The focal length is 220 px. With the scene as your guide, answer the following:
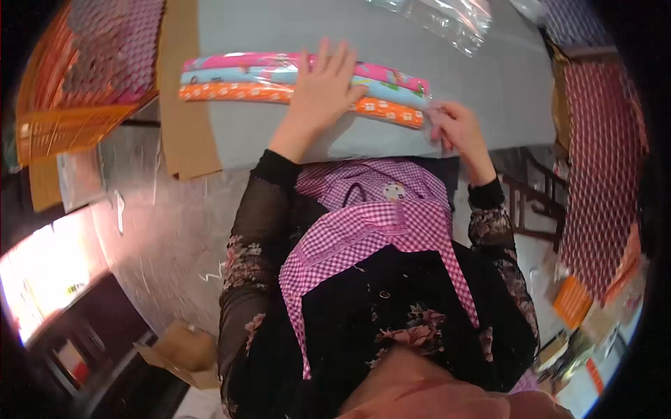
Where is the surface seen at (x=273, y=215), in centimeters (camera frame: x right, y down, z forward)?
(-7.5, 1.0, 30.1)

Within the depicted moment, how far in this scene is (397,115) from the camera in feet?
1.023

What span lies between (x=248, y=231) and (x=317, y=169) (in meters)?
0.196

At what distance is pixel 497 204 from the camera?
0.296 m

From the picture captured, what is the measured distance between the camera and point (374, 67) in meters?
0.286

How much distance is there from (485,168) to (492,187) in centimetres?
7.7

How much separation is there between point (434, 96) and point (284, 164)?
0.277m

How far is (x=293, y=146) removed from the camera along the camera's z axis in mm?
293

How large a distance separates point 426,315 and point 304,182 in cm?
31.3

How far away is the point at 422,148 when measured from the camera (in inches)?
14.23

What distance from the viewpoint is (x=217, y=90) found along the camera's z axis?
12.39 inches

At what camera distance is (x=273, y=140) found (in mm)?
302

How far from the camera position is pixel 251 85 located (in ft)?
1.017

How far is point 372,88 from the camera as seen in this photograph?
30.1 centimetres

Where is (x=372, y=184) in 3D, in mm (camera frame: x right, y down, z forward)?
(85, -42, 391)

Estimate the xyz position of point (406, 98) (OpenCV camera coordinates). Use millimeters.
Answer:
(131, -179, 301)
